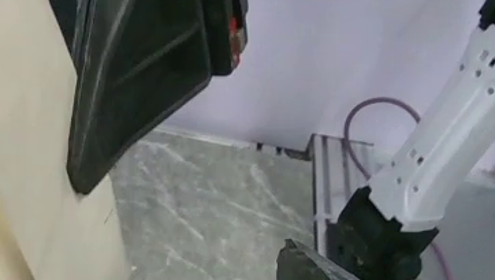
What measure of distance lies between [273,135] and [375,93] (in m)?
0.162

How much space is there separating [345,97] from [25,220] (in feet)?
2.529

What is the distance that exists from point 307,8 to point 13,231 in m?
0.702

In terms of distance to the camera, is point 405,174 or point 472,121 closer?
point 472,121

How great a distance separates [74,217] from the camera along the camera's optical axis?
18.5 cm

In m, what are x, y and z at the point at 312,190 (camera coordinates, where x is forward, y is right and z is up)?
(0.837, 0.086, -0.071)

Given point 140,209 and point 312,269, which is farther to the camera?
point 140,209

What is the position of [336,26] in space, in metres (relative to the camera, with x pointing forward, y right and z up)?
(0.821, 0.114, 0.148)

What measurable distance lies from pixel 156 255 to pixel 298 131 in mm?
344

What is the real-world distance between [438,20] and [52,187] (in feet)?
2.392

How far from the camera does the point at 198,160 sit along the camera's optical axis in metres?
0.835

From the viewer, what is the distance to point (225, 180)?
2.667ft

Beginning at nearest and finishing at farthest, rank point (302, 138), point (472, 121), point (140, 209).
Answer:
1. point (472, 121)
2. point (140, 209)
3. point (302, 138)

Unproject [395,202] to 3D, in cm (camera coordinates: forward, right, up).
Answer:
(58.5, 13.7, -6.1)

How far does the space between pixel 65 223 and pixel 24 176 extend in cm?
3.0

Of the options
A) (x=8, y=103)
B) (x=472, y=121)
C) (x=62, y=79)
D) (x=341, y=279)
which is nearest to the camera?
(x=341, y=279)

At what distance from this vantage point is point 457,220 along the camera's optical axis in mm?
852

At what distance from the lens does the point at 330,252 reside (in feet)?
2.471

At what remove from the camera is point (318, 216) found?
0.797 metres

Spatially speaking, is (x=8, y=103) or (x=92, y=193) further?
(x=92, y=193)

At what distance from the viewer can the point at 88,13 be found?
0.191 meters

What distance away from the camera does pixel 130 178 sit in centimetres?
77.3

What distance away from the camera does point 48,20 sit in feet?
0.549
